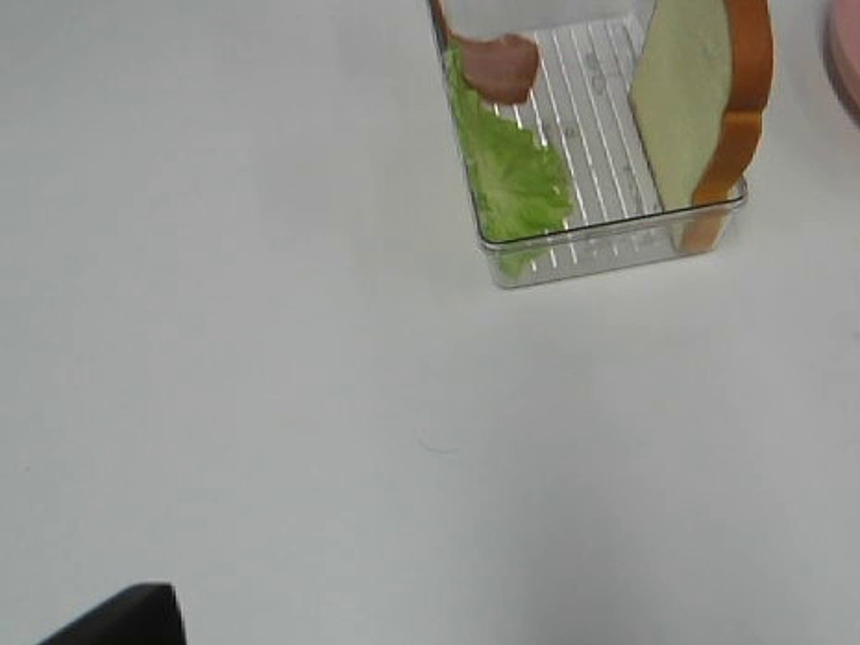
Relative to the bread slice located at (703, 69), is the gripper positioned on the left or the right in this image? left
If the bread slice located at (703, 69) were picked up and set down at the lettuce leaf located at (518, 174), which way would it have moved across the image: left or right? left
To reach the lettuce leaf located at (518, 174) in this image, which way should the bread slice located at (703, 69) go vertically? down
